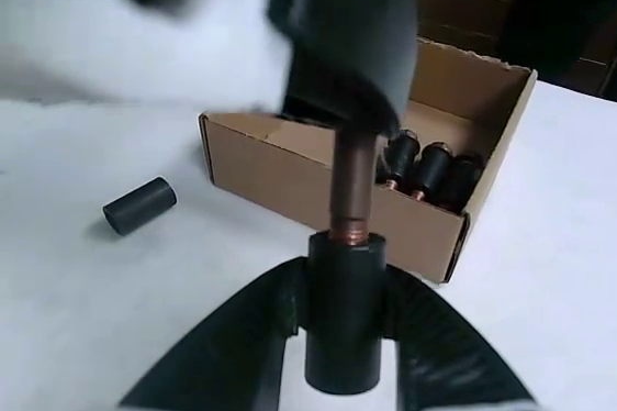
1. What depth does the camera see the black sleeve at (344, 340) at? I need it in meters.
roughly 0.125 m
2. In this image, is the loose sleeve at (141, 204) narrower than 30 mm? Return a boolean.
true
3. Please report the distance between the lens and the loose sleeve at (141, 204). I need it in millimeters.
roughly 269 mm
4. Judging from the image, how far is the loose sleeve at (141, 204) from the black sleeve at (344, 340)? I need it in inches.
roughly 7.4 in
